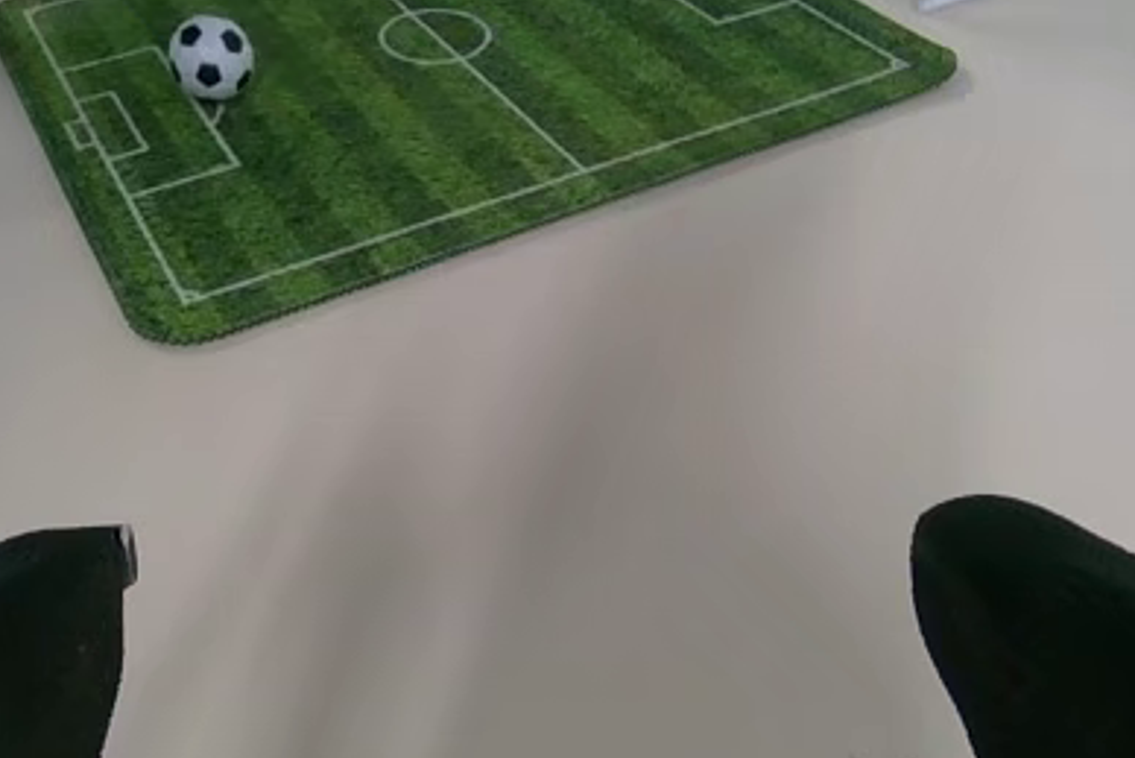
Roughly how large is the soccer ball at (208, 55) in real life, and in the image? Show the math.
Real size ≈ 2.3 cm
Endpoints: (180, 27), (242, 89)
Apparent size = √((242 - 180)² + (89 - 27)²) = 88 px
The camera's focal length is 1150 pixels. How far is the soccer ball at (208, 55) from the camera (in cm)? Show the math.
Depth = focal length × real size / apparent size = 1150 × 2.3 / 88 = 30.1 cm
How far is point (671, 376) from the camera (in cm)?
24.1
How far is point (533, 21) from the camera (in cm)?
35.1
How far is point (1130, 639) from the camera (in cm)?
7.2
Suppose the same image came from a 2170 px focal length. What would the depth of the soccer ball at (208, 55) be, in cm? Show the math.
Depth = focal length × real size / apparent size = 2170 × 2.3 / 88 = 56.7 cm
